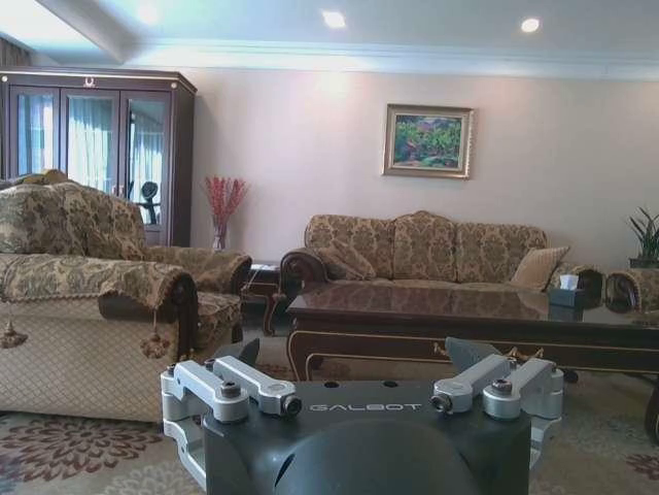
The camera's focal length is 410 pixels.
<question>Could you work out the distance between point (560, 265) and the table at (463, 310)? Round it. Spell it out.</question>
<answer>five feet</answer>
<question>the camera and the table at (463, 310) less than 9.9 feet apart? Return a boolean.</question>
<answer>true</answer>
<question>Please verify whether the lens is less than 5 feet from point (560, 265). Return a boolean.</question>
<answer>false</answer>
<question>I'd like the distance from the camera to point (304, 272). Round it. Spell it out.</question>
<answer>nine feet</answer>
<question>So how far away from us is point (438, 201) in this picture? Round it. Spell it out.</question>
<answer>twelve feet</answer>
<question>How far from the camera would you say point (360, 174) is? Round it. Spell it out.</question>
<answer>twelve feet</answer>
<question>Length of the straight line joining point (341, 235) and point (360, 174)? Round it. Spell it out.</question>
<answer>two feet</answer>
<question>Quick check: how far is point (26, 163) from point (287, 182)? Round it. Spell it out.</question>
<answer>seven feet</answer>
